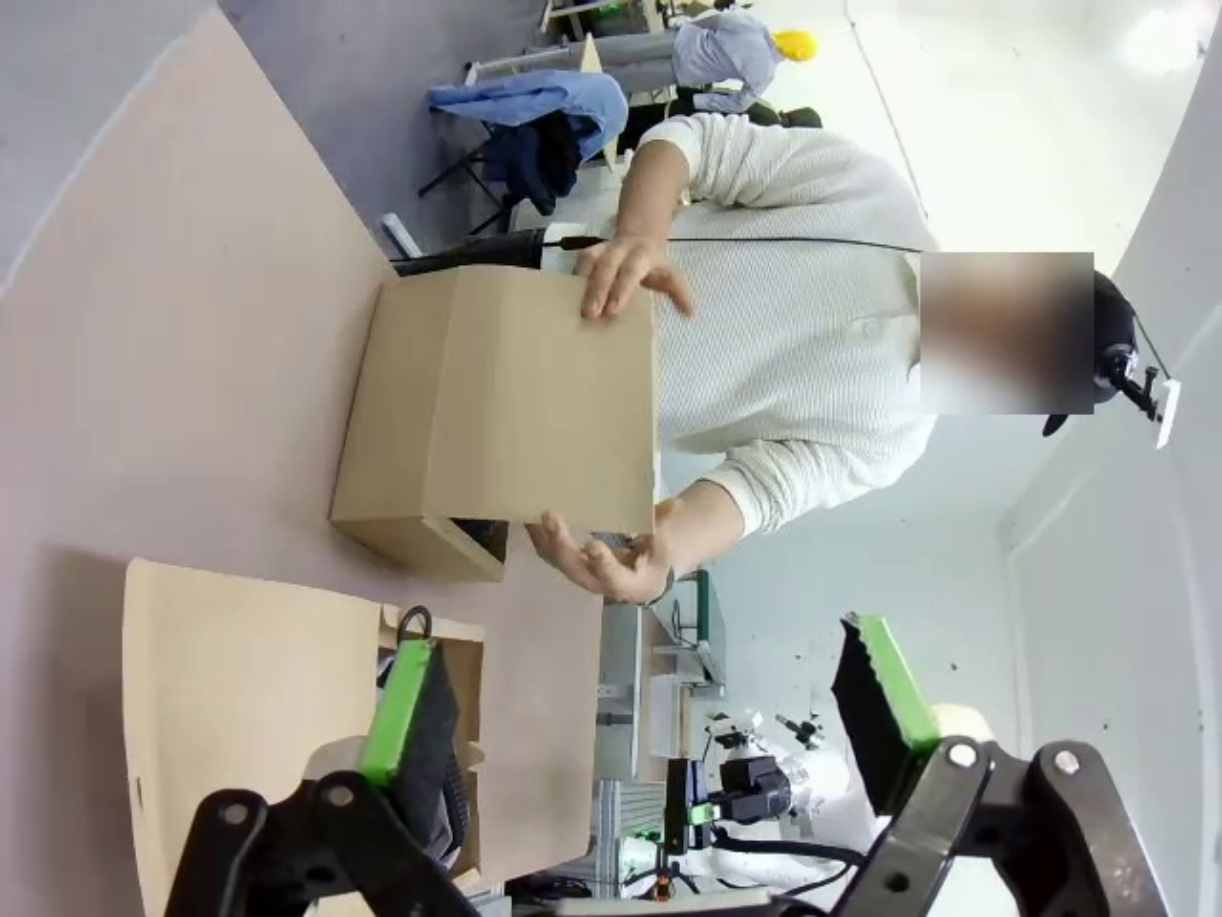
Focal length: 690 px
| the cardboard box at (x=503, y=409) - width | 262 millimetres |
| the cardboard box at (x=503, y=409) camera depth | 565 millimetres |
